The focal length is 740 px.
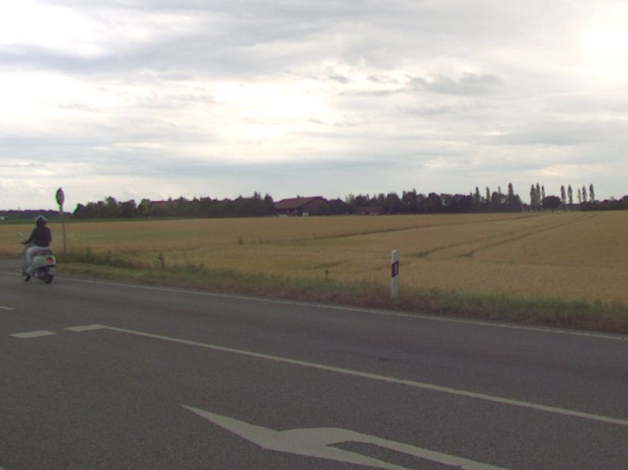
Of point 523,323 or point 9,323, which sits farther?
point 9,323

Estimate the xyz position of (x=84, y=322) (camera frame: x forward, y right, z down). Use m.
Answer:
(11.99, -3.49, 1.31)

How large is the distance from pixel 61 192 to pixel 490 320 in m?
21.1

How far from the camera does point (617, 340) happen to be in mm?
8938

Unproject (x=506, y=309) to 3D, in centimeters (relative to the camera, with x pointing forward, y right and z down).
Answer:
(1146, 304, 114)

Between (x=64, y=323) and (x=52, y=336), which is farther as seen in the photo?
(x=64, y=323)

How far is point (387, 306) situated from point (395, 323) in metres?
1.91

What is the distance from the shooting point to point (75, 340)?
1009 cm

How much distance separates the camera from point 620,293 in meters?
15.3

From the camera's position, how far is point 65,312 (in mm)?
13424

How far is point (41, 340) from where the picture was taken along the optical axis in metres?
10.1

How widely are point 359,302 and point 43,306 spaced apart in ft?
19.4

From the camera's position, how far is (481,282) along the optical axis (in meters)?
18.6

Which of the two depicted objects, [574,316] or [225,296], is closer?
[574,316]

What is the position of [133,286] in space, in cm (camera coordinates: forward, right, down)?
(1975, -455, 127)

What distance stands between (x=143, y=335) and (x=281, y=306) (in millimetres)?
3805

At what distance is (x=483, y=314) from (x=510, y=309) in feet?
1.46

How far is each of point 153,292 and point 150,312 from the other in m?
4.14

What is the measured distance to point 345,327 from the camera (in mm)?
10785

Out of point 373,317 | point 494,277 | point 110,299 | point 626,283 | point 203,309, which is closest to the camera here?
point 373,317

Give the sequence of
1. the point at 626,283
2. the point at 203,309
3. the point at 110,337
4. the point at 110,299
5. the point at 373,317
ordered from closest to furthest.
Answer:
the point at 110,337 < the point at 373,317 < the point at 203,309 < the point at 110,299 < the point at 626,283

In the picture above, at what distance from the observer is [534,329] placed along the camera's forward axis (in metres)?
10.1

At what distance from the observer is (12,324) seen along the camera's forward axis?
1193 cm
